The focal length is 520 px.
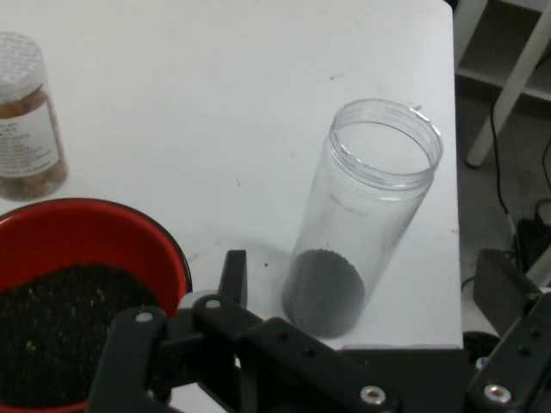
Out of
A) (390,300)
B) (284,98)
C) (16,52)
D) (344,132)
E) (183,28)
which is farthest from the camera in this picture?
(183,28)

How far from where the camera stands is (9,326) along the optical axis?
1.089ft

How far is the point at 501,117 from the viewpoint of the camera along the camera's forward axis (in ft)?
4.105

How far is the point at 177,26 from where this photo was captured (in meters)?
0.642

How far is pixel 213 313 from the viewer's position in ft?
0.451

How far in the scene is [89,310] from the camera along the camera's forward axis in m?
0.343

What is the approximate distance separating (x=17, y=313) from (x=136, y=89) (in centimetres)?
28.9

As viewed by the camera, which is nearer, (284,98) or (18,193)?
(18,193)

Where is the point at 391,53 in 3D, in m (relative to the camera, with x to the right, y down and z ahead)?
(0.147, -0.195, 0.670)

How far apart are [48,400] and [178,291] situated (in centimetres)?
9.5

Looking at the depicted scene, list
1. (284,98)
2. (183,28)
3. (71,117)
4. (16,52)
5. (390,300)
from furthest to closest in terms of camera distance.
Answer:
1. (183,28)
2. (284,98)
3. (71,117)
4. (390,300)
5. (16,52)

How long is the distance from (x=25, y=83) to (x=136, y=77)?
209mm

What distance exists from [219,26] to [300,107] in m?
0.173

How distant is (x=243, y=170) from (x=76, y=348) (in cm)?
23.4

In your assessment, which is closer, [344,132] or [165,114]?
[344,132]

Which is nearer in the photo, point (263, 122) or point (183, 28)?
point (263, 122)

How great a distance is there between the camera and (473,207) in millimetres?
1267

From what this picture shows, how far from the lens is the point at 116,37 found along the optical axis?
1.998ft

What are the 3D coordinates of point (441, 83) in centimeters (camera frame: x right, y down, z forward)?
(20.2, -15.1, 64.3)

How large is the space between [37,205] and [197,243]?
127 mm

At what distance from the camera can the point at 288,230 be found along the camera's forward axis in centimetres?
46.0

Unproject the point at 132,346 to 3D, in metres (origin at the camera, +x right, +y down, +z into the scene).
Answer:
(-0.033, 0.032, 0.120)

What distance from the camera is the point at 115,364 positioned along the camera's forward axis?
0.114 metres
